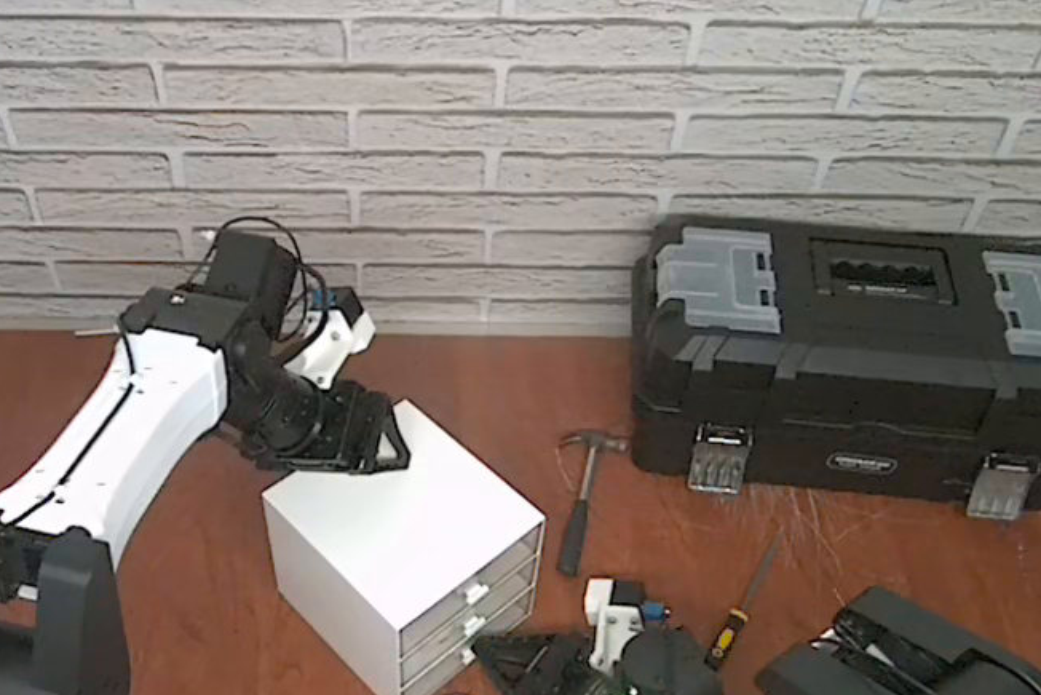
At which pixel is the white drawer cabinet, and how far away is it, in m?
(411, 571), 0.871 m
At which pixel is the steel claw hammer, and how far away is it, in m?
(589, 444), 1.120 m
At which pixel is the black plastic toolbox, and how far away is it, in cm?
(977, 373), 96.6 cm
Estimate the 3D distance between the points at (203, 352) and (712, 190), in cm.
63.3
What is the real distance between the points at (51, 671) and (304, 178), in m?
0.675
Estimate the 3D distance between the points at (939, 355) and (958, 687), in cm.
47.8
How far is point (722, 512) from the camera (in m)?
1.082
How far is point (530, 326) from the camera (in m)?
1.263
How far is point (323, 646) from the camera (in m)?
0.991
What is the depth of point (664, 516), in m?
1.080
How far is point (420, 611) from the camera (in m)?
0.851
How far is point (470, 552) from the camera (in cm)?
88.7
